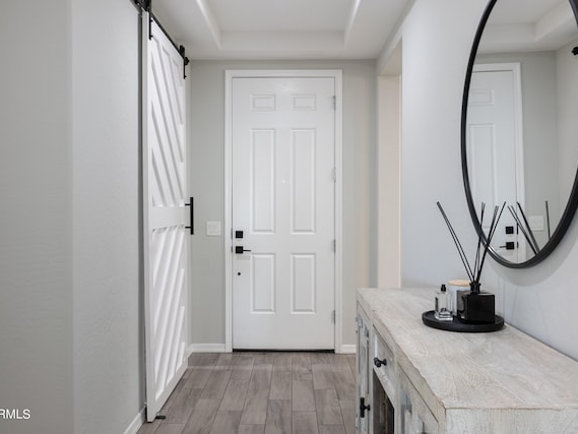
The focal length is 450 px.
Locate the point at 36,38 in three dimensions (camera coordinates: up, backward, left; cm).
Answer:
(67, -169, 95)

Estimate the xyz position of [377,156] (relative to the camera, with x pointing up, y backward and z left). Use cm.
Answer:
(51, -380, -74)

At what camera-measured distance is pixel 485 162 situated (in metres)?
1.64

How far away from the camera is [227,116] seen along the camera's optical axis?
385cm

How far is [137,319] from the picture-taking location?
2550 mm

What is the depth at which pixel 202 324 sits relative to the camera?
12.8 ft

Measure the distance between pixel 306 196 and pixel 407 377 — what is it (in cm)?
280

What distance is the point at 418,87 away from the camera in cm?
256

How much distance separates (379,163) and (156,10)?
2024mm

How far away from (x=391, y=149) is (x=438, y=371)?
2915mm

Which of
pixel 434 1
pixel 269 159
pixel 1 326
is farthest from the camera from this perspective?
pixel 269 159

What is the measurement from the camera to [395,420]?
133 cm

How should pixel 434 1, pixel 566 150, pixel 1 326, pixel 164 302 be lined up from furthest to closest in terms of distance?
pixel 164 302 → pixel 434 1 → pixel 1 326 → pixel 566 150

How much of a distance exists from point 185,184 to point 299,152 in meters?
0.99

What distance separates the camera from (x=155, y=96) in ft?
9.22

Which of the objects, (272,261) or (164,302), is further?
(272,261)

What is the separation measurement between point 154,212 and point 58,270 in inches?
41.0

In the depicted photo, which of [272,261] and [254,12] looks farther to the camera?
[272,261]

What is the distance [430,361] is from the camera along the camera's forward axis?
1.11 meters

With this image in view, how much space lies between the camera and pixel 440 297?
1494 millimetres

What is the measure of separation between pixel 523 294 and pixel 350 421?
1575 millimetres

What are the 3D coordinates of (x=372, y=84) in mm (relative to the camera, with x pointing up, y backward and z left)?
(1129, -3890, -711)

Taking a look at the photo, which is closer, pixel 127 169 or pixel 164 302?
pixel 127 169
